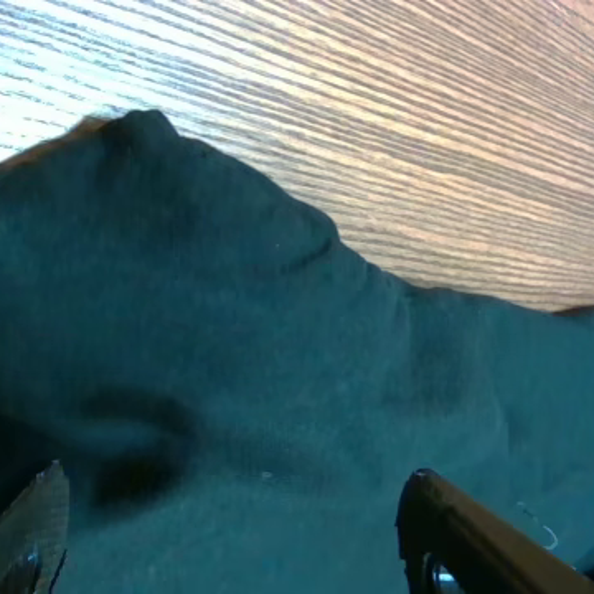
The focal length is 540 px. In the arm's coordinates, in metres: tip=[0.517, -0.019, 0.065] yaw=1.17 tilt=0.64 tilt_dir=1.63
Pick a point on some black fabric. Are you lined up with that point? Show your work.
Black fabric: at (202, 297)
Spot straight below the gripper: (106, 386)
Gap right in the picture ≈ 0.028 m
Gap up in the picture ≈ 0.023 m
Picture right, in the arm's axes = (cos(yaw), sin(yaw)) = (cos(1.17), sin(1.17)) = (0.390, 0.921)
Picture up, in the arm's axes = (-sin(yaw), cos(yaw)) = (-0.921, 0.390)
Move = gap right × picture right + gap up × picture up = 0.028 × (0.390, 0.921) + 0.023 × (-0.921, 0.390) = (-0.010, 0.035) m
Goal = tip + move = (0.517, -0.019) + (-0.010, 0.035) = (0.507, 0.016) m
Distance to move = √((-0.010)² + 0.035²) = 0.036 m
Lined up (within 0.02 m)? 0.036 ≥ 0.02, so no
